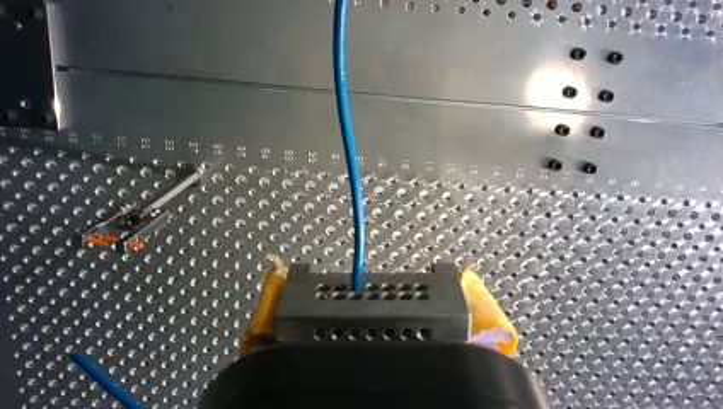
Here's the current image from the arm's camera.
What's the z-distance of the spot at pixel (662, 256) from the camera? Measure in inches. That's 18.5 inches.
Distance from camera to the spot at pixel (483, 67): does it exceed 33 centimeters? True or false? True.
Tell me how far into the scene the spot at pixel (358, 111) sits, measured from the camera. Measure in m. About 0.425 meters.
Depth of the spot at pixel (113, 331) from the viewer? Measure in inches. Roughly 19.3 inches from the viewpoint.
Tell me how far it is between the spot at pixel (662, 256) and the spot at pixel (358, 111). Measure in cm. It comes to 30.6 centimeters.
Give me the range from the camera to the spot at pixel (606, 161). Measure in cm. Close to 44.0 centimeters.
